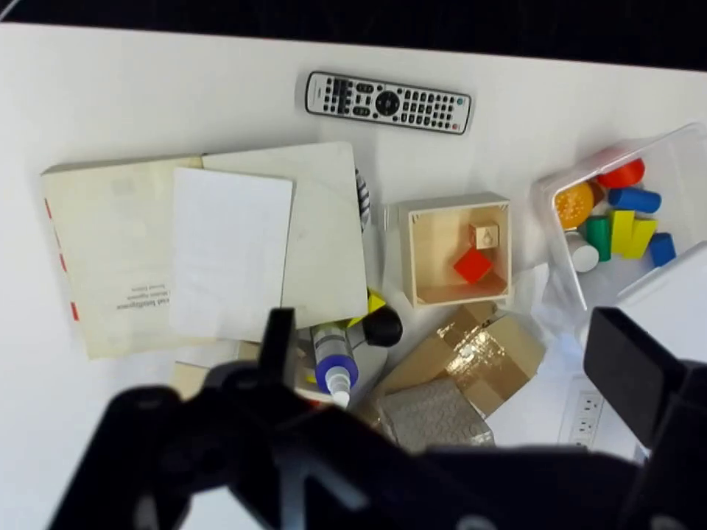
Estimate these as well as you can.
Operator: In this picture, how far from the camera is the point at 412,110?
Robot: 67.5 cm
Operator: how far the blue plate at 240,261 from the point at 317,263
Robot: no blue plate in view
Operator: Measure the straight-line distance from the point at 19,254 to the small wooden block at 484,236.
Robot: 60.2 cm
